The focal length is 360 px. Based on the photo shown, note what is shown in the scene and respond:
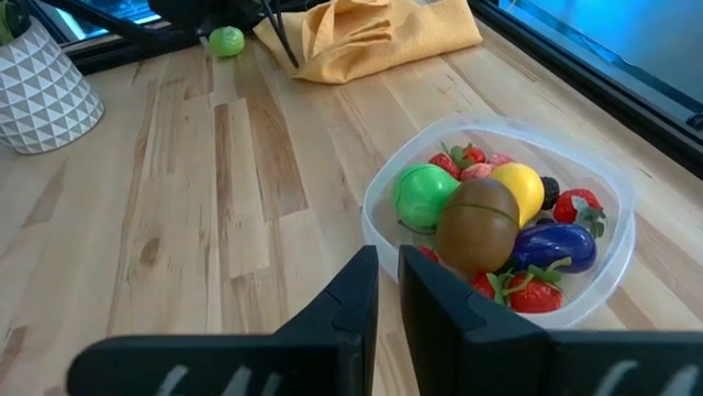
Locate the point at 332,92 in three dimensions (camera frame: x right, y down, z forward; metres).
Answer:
(-0.035, -0.140, 0.465)

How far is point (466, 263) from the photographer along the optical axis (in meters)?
0.23

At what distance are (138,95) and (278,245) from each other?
0.40 meters

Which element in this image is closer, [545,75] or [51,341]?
[51,341]

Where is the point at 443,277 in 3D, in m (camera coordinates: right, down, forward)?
(0.019, 0.017, 0.082)

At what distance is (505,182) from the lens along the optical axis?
0.27 metres

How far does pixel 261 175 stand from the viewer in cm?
38.2

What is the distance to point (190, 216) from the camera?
1.174 feet

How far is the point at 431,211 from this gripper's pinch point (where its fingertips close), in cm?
16.5

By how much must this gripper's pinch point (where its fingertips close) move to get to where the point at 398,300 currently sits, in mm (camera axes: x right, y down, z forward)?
(19, 56, 160)

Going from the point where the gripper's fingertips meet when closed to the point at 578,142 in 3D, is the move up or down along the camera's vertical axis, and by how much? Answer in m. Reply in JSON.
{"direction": "up", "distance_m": 0.076}

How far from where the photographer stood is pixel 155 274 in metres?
0.32

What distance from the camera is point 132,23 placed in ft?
1.92

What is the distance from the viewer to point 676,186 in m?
0.30

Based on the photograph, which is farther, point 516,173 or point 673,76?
point 673,76

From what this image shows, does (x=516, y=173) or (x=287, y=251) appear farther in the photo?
(x=287, y=251)

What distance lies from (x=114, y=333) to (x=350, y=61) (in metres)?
0.39

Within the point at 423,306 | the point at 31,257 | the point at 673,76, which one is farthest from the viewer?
the point at 673,76

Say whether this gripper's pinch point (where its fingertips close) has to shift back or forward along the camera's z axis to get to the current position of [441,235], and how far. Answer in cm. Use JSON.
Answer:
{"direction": "forward", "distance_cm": 13.2}

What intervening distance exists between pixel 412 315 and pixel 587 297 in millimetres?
207

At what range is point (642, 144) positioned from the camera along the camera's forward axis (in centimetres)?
33.2

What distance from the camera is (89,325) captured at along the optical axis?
0.961ft

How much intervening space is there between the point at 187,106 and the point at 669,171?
0.55m

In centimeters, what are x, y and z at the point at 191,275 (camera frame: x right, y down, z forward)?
(-14.5, 6.4, 31.0)

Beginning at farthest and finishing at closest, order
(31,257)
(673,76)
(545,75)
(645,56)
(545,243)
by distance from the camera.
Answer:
(645,56) > (673,76) > (545,75) > (31,257) > (545,243)

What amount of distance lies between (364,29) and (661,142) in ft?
1.11
